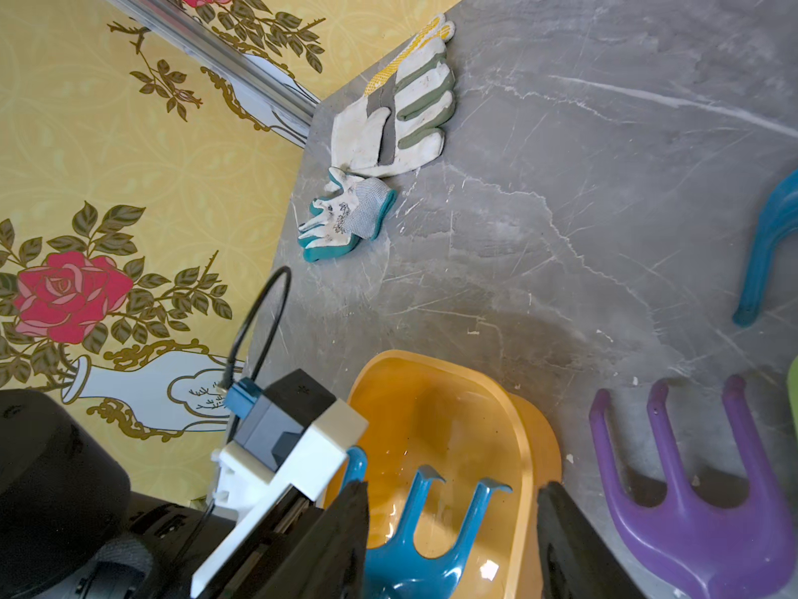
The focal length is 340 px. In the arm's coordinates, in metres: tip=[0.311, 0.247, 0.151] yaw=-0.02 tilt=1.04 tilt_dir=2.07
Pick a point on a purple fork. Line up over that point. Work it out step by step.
Purple fork: pixel (720, 552)
Going straight down, the gripper lands at: (598, 477)
Gap right in the picture ≈ 0.048 m
Gap up in the picture ≈ -0.026 m
Picture right, in the arm's axes = (cos(yaw), sin(yaw)) = (cos(-0.02), sin(-0.02)) = (1.000, -0.020)
Picture up, in the arm's axes = (-sin(yaw), cos(yaw)) = (0.020, 1.000)
Move = gap right * picture right + gap up * picture up = 0.048 * (1.000, -0.020) + (-0.026) * (0.020, 1.000) = (0.047, -0.027) m
New position = tip + move = (0.311, 0.247) + (0.047, -0.027) = (0.358, 0.220) m
Length of the move = sqrt(0.047^2 + (-0.027)^2) = 0.054 m
Lined up before the move (within 0.02 m)? 0.054 >= 0.02, so no
